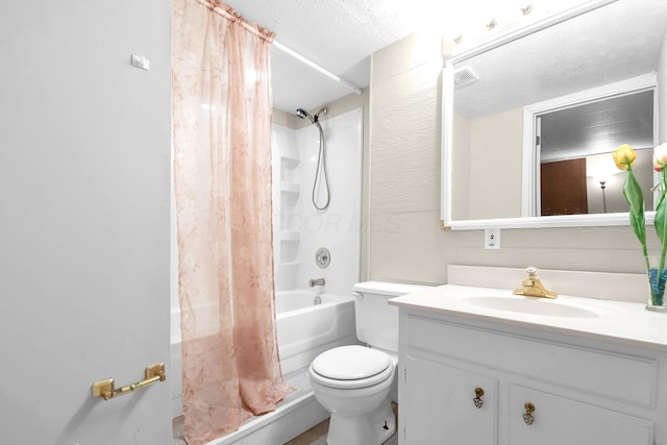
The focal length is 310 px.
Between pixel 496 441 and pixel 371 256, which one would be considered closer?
pixel 496 441

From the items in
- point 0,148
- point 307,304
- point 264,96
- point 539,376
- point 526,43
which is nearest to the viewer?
point 0,148

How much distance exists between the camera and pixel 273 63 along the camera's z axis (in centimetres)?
224

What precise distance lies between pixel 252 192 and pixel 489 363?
133cm

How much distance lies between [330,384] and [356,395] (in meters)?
0.12

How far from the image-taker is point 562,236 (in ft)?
4.53

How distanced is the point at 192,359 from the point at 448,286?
130cm

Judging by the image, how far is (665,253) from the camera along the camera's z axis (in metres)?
1.09

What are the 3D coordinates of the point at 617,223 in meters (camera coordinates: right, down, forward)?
(1.14, 0.00, 1.25)

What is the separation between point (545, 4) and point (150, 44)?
1693mm

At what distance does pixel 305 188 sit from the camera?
124 inches

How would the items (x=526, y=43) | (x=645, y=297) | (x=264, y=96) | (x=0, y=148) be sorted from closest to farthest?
(x=0, y=148) → (x=645, y=297) → (x=526, y=43) → (x=264, y=96)

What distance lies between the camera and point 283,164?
3166 mm

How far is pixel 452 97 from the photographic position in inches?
68.1

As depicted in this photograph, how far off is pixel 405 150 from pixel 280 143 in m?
1.56

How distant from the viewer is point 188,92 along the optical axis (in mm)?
1481

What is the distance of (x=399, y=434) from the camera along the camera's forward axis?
49.2 inches

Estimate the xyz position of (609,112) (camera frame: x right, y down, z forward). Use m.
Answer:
(1.14, -0.46, 1.29)

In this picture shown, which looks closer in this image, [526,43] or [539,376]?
[539,376]

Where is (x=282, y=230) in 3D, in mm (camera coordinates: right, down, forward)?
(-508, 84, 3131)

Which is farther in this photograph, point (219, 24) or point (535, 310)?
point (219, 24)

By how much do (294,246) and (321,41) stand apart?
1.88 m

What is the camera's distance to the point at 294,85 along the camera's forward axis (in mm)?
2586
